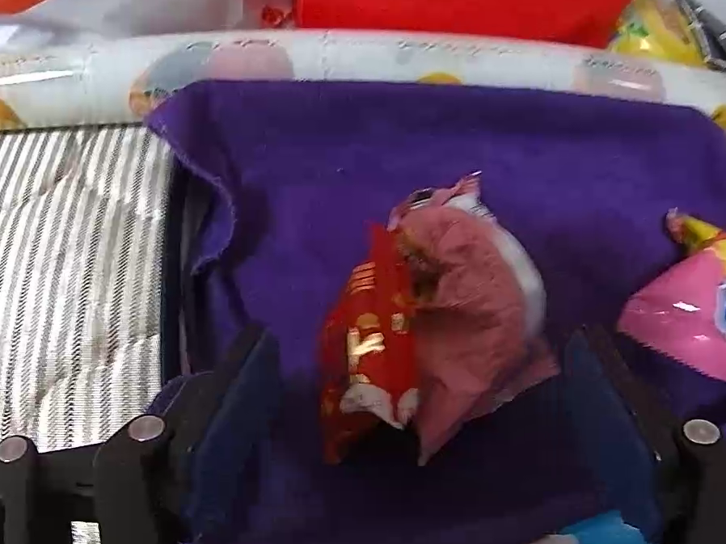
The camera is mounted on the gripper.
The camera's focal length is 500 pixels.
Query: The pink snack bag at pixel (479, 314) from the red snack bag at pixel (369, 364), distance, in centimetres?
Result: 4.1 cm
